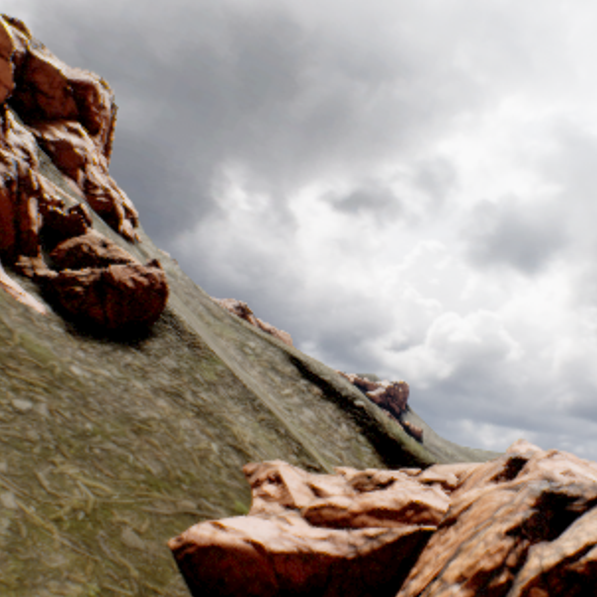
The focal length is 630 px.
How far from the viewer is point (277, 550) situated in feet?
80.9

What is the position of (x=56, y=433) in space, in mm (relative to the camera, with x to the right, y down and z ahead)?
(-9337, 5297, 27464)

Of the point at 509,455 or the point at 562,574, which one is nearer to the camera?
the point at 562,574

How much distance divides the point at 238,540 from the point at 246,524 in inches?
59.8

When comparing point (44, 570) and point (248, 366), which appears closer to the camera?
point (44, 570)

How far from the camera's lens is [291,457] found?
126 feet

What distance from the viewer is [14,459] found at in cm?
2468

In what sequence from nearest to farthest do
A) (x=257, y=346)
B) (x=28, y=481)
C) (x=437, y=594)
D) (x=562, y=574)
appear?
(x=562, y=574)
(x=437, y=594)
(x=28, y=481)
(x=257, y=346)

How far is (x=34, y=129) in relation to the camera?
56.1 metres

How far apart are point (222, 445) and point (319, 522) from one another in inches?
307

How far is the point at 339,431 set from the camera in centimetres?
6003

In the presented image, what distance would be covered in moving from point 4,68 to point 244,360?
30.2 meters

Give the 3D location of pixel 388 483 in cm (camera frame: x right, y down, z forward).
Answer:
(457, 887, 3087)

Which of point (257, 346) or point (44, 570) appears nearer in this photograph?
point (44, 570)

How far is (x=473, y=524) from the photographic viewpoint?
2153cm

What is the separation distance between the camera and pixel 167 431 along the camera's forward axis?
32.6m

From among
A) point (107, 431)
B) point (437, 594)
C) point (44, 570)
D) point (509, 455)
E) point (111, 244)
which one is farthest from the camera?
point (111, 244)

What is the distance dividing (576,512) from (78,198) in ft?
154

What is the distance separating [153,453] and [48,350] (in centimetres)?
757

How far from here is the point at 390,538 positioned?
80.5 feet

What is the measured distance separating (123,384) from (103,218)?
1119 inches

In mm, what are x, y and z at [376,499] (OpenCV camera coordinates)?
(3744, 9003, 28998)

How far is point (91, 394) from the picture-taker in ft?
104
